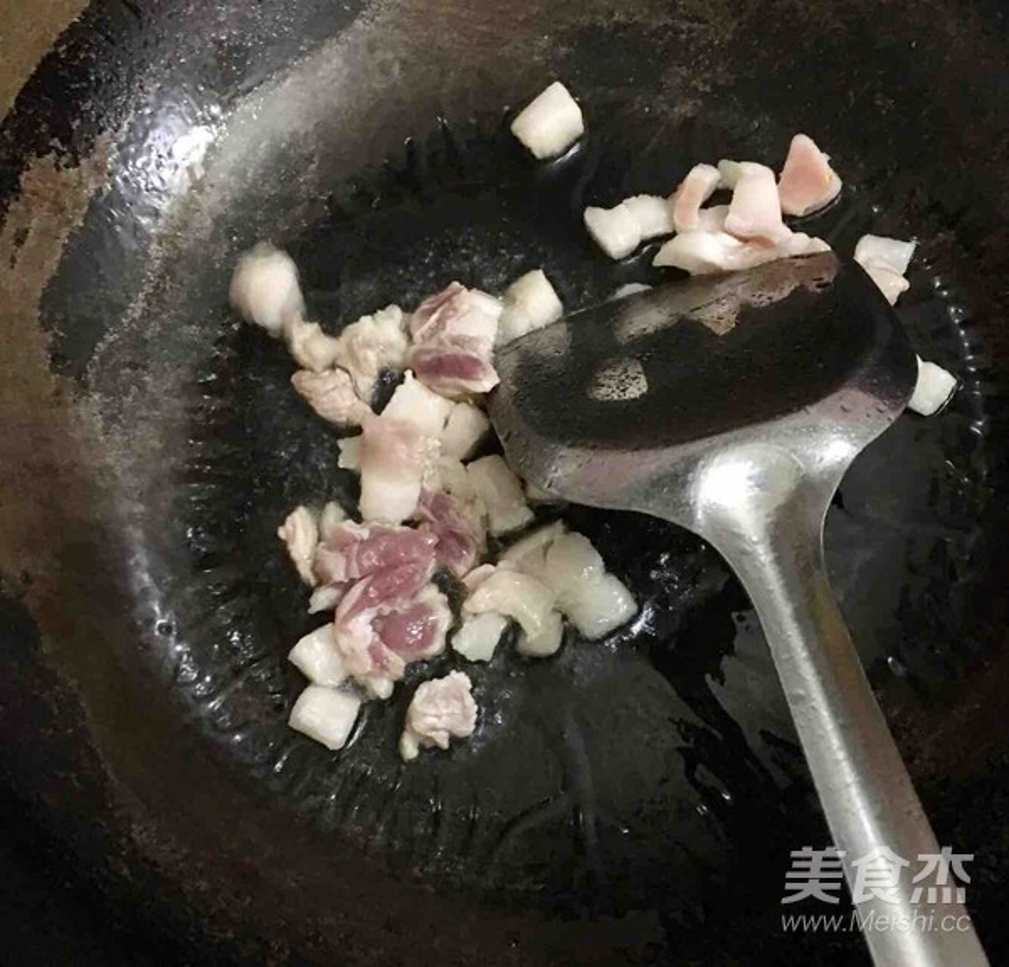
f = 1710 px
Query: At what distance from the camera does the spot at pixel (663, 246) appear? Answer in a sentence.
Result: The spot at pixel (663, 246) is at a depth of 449 mm.
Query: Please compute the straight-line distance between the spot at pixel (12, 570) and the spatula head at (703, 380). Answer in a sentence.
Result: A string stretched from the spot at pixel (12, 570) to the spatula head at (703, 380) would measure 177 mm.
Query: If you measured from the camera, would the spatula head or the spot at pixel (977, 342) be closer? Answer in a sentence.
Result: Of the spatula head and the spot at pixel (977, 342), the lower depth value goes to the spatula head.
